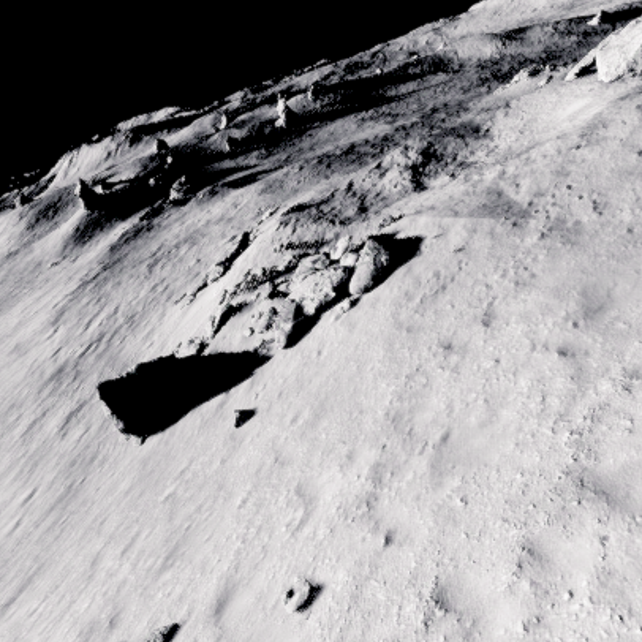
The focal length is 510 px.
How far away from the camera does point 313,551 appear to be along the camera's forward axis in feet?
25.0

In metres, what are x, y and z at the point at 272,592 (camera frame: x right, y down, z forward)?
(-0.71, 4.06, 7.43)

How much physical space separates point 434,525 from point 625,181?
31.7 ft

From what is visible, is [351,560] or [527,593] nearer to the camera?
[527,593]

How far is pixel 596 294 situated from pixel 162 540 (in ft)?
33.3

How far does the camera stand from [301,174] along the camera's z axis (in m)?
46.5

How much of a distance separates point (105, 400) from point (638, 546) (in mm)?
15479

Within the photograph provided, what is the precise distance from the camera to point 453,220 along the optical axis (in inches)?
589

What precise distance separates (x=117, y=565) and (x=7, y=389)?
90.4 feet

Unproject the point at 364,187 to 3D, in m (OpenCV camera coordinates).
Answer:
(2.31, -6.82, 26.26)

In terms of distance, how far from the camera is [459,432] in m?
7.99

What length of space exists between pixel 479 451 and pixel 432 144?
2320cm

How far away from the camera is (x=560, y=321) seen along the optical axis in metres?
8.82

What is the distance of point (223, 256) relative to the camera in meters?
27.5

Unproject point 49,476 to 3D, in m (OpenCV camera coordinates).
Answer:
(-10.23, 5.95, 19.67)

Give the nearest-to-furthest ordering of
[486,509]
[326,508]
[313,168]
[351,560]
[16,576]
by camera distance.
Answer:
[486,509] < [351,560] < [326,508] < [16,576] < [313,168]

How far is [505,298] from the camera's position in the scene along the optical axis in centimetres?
1056

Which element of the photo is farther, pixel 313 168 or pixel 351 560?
pixel 313 168

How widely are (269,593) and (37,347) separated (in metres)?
36.7

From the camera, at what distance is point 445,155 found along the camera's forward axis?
2532cm

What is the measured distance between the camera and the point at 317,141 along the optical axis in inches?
3008

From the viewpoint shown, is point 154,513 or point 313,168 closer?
point 154,513

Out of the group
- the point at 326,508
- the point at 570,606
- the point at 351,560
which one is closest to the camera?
the point at 570,606
